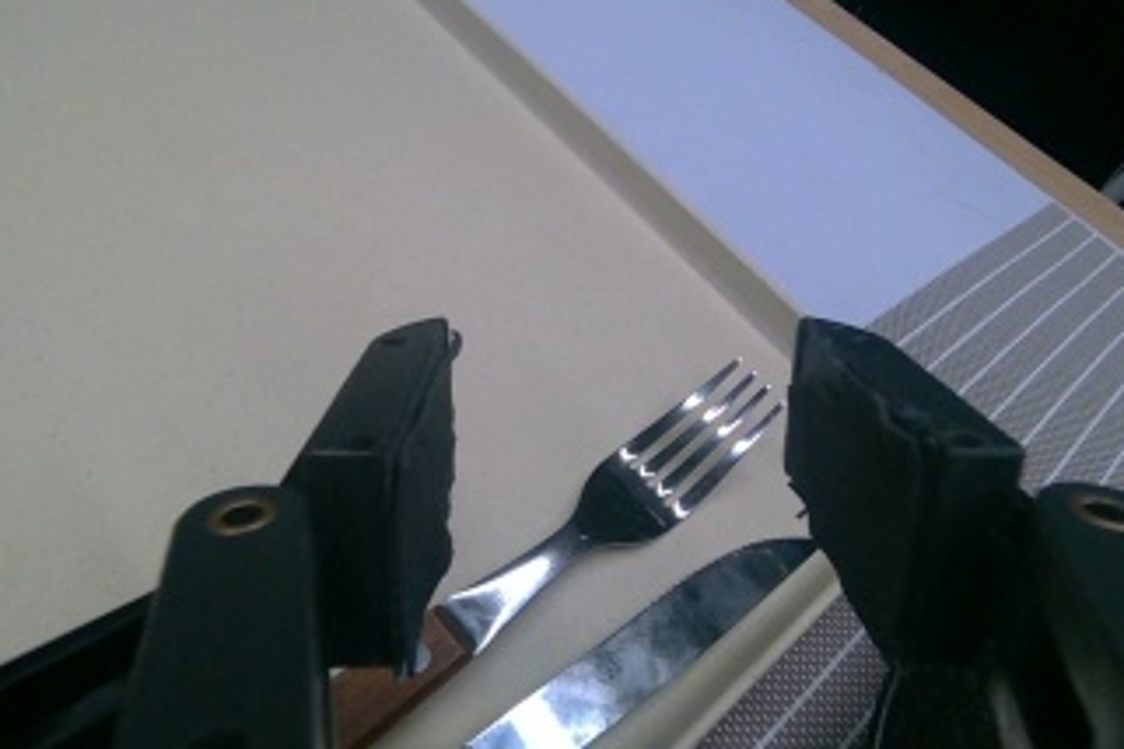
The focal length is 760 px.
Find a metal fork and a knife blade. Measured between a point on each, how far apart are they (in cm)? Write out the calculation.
Metal fork: pixel (642, 498), depth: about 19.3 cm
Knife blade: pixel (656, 645), depth: about 17.0 cm
Gap in the image plane: about 2.8 cm
Depth gap = 19.3 - 17.0 = 2.3 cm
Distance = sqrt(gap in the image plane^2 + depth gap^2) = sqrt(2.8^2 + 2.3^2) = 3.6 cm
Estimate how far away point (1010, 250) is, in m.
0.34
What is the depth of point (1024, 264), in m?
0.33
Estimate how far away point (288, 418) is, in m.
0.18
